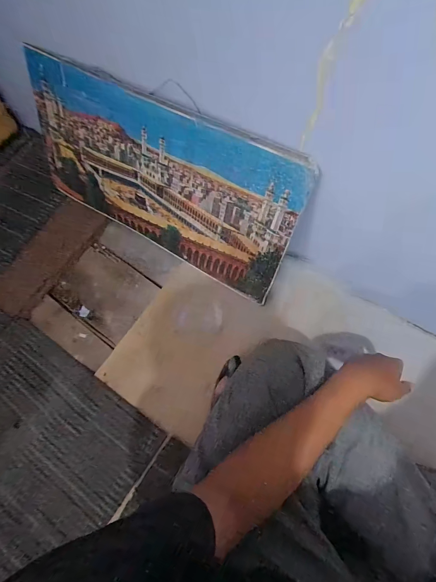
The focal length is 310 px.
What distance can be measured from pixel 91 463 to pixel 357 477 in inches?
22.60

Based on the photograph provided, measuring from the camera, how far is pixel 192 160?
61.9cm

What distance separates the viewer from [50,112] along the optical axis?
0.745 metres

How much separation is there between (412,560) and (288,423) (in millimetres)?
238

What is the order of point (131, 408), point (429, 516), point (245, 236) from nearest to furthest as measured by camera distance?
point (429, 516)
point (245, 236)
point (131, 408)

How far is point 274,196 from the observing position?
1.895 feet

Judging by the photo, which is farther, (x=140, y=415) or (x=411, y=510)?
(x=140, y=415)

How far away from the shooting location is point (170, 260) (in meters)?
0.877

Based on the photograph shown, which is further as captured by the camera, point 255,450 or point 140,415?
point 140,415

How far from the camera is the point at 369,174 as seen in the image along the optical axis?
715mm

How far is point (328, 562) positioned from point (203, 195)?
66.0 cm

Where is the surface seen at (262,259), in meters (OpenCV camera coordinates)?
(0.100, -0.070, 0.690)

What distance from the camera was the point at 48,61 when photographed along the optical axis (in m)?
0.657

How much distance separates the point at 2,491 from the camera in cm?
63.2

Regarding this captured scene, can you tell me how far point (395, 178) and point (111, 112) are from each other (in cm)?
64.3

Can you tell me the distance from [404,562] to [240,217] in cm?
60.7

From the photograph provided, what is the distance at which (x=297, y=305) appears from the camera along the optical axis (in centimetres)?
78.6

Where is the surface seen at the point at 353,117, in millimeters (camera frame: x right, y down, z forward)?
(294, -376, 669)

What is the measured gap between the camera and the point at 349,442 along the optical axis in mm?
443

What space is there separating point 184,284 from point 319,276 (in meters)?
0.346

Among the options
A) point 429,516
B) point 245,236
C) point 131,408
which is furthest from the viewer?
point 131,408

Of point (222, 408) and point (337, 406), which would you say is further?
point (222, 408)

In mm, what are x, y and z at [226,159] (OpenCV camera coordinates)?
(16, -245, 575)
